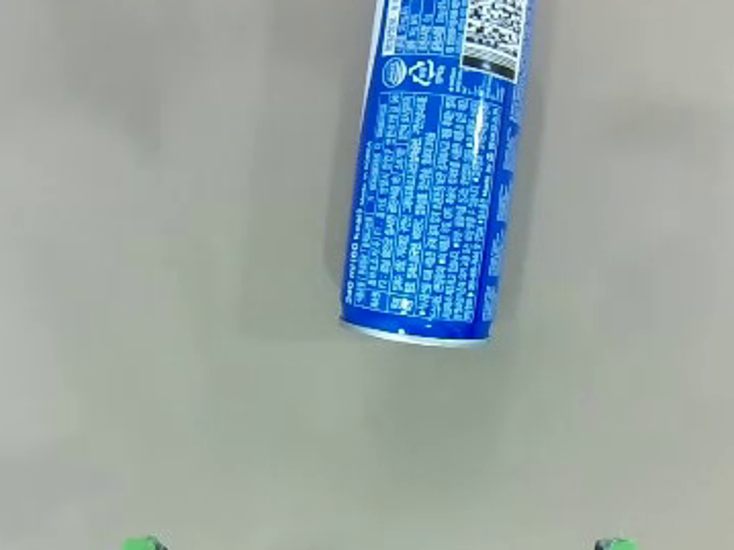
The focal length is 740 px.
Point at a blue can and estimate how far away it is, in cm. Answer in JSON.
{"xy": [454, 9], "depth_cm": 20.8}
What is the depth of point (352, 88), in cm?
26.1
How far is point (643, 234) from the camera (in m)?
0.286
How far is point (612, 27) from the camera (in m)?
0.266
